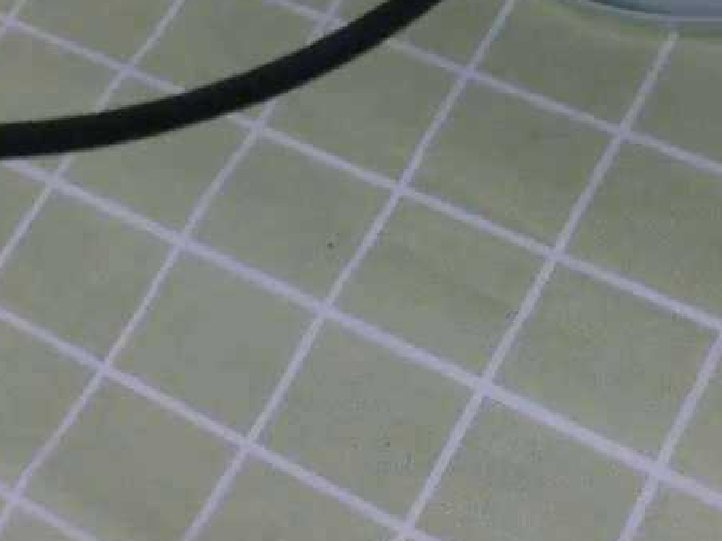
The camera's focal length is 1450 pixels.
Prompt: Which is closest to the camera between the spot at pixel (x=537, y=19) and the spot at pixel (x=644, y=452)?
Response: The spot at pixel (x=644, y=452) is in front.

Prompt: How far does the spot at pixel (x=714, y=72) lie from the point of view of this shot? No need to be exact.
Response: Estimated at 379 millimetres.

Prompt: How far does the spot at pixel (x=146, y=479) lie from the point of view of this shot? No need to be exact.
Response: I'd say 375 millimetres.

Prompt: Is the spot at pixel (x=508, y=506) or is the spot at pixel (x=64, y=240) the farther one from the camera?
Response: It would be the spot at pixel (x=64, y=240).

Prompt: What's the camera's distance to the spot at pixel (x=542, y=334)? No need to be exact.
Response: I'd say 363 millimetres.

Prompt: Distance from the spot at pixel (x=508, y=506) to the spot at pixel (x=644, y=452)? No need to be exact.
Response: Just about 35 millimetres.

